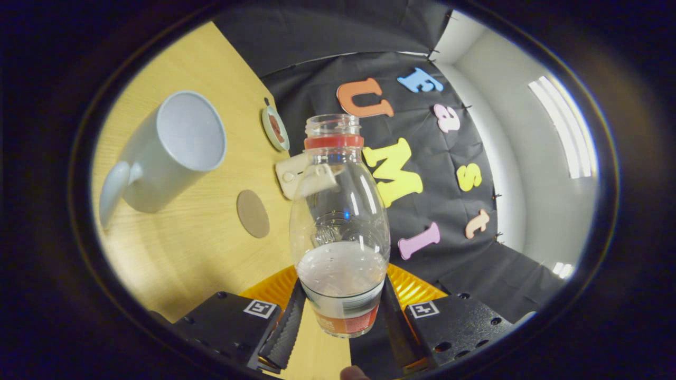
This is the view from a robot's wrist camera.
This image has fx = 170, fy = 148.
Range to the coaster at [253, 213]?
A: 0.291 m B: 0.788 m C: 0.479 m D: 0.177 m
A
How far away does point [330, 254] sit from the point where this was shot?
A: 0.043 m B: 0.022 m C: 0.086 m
C
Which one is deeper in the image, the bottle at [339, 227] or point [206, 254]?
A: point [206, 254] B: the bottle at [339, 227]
A
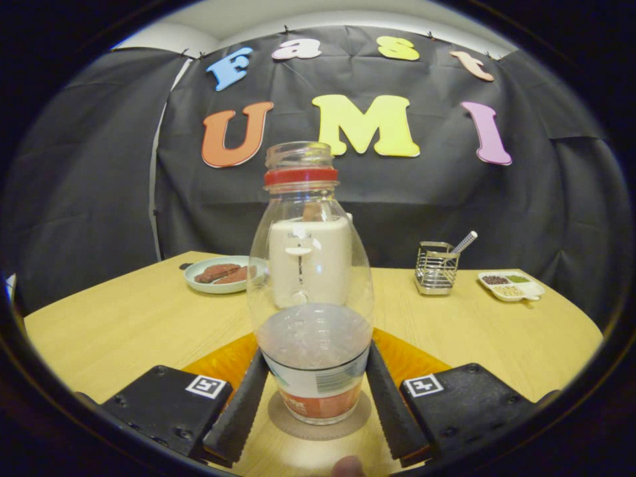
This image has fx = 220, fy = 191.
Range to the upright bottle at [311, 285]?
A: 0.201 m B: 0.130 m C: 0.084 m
C
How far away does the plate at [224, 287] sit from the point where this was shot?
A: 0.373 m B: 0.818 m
A
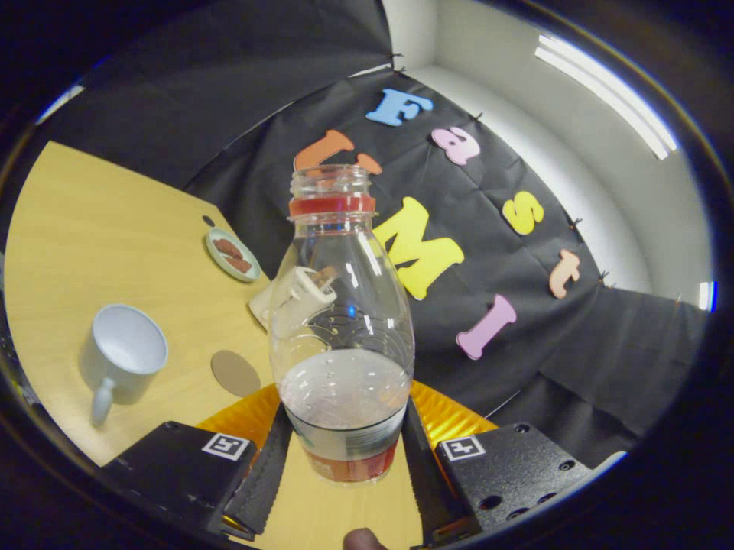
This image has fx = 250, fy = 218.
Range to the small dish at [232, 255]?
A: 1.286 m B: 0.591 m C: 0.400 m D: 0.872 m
B
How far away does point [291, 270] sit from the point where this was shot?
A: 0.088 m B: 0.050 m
A
